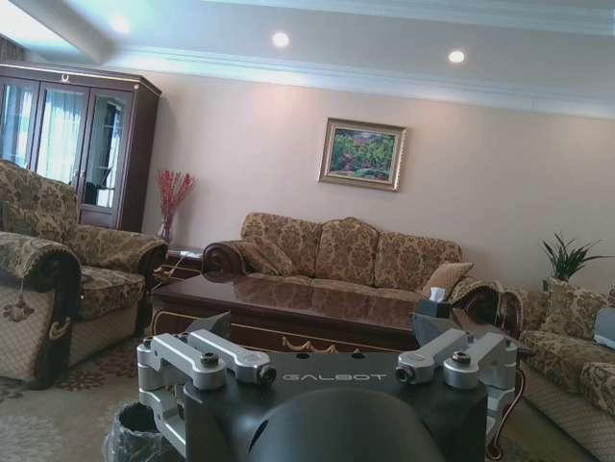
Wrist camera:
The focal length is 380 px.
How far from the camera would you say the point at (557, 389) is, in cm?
198.2 centimeters
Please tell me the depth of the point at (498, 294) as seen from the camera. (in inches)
108.0 inches
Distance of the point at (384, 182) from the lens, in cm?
375.7 centimeters
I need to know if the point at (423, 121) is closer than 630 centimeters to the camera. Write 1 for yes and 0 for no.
1
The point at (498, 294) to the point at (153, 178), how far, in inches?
135.1 inches
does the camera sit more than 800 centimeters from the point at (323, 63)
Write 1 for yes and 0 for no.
0
